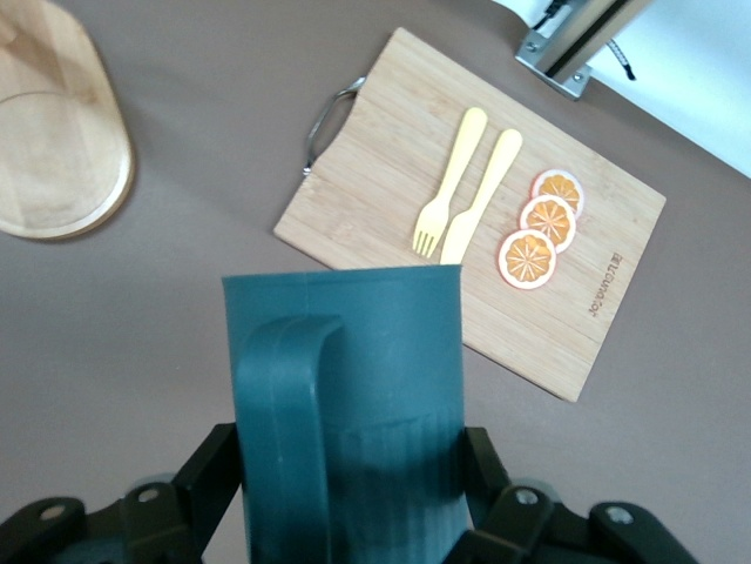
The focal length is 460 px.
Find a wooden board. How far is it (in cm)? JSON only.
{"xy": [350, 216], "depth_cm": 41.6}
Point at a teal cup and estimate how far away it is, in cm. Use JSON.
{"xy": [345, 357], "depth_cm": 11.2}
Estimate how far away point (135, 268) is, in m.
0.397
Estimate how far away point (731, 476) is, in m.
0.476
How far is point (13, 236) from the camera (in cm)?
38.2
